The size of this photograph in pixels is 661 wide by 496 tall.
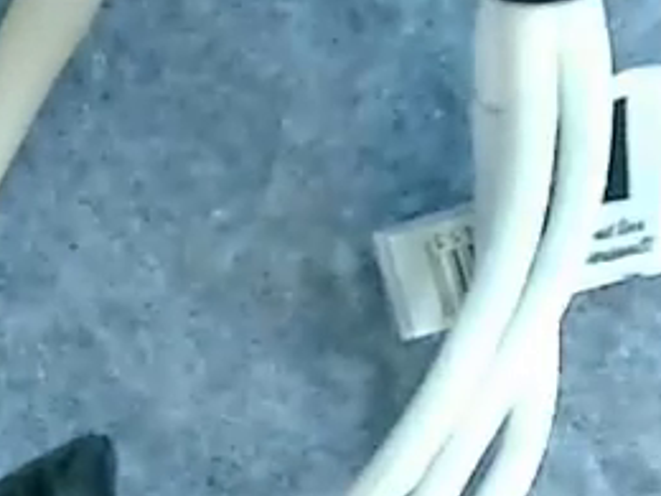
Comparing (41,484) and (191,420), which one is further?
(191,420)

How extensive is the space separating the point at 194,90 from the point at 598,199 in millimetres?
58

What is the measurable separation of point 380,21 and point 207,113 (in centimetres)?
2.8

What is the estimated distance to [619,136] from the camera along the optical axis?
155 mm

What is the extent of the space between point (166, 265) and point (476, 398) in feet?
0.16

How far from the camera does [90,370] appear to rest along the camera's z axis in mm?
168

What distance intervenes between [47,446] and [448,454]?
2.35 inches

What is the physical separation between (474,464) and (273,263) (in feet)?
0.13

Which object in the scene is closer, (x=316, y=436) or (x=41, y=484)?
(x=41, y=484)

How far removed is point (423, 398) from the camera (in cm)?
15.8

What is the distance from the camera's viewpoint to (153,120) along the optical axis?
0.542ft

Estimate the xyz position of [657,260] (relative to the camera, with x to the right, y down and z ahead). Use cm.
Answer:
(4.3, 0.2, 15.9)

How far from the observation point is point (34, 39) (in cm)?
15.5

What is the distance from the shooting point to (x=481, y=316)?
0.15 meters

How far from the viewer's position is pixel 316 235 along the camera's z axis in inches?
6.63

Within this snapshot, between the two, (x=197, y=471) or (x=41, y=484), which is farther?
(x=197, y=471)

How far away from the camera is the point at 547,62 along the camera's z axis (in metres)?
0.14

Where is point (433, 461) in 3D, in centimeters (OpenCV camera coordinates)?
(1.4, 3.0, 16.4)

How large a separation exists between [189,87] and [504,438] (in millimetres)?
68

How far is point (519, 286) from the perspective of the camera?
0.15 meters

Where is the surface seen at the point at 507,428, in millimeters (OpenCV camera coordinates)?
(25, 26, 169)
